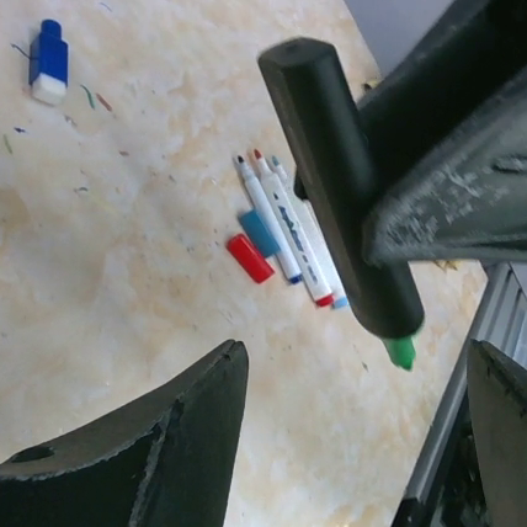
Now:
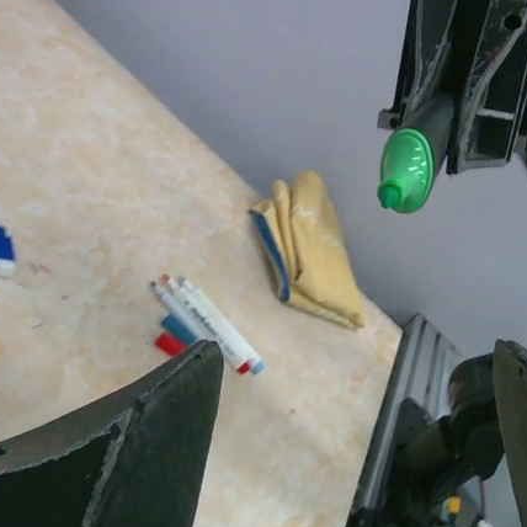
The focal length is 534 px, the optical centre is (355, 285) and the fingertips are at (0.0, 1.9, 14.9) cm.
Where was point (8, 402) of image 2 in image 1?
[19, 301]
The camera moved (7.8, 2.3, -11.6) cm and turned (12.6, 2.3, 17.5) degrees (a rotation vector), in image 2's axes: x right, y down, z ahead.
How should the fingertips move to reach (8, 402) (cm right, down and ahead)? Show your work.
Same point in image 1: (19, 301)
Lens distortion: small
Corrected for the turn = (19, 301) rotated by (-12.6, -2.3, -17.5) degrees = (10, 536)
Parallax in y = 536 - 402 = 134 px
Pixels from centre = 536 - 285 = 251 px
Depth = (focal length * move down - pixels from centre * move ahead) / parallax = (534 * 2.3 - 251 * (-11.6)) / 134 = (1228.2 - (-2911.6)) / 134 = 4139.8 / 134 = 30.9 cm
Right of the camera ~ -20.4 cm
Down from the camera ~ 6.8 cm
From the fingertips = (right, down, depth) - fingertips = (-20.4, 6.8, 30.9) - (0.0, 1.9, 14.9) = (-20.4, 4.9, 16.0) cm
Would closing now pinch that exact spot? no
